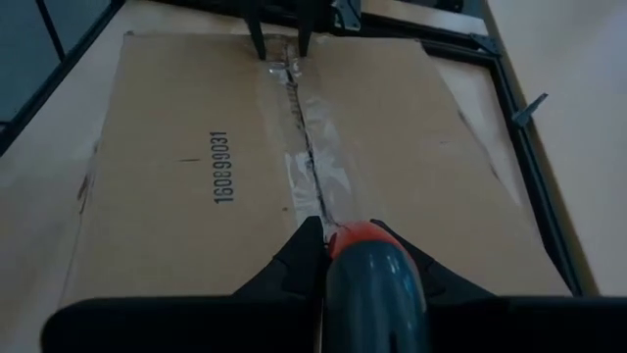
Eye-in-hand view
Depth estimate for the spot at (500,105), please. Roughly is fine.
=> 60 centimetres
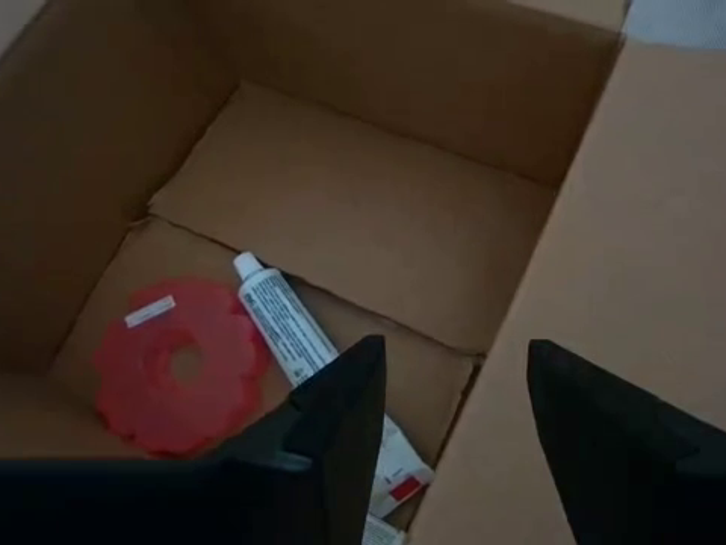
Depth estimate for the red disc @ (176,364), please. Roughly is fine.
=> 35 centimetres
